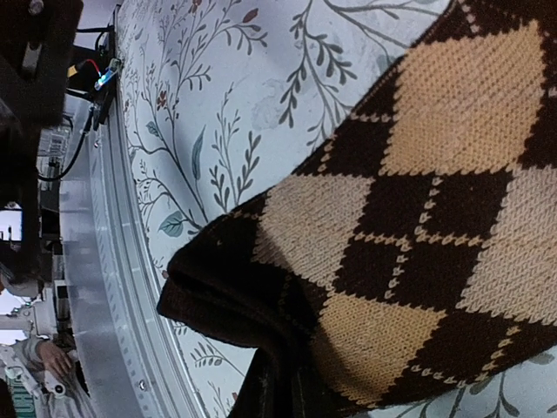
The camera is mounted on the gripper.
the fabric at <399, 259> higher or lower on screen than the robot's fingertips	higher
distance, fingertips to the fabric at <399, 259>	2.2 in
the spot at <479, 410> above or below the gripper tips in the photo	below
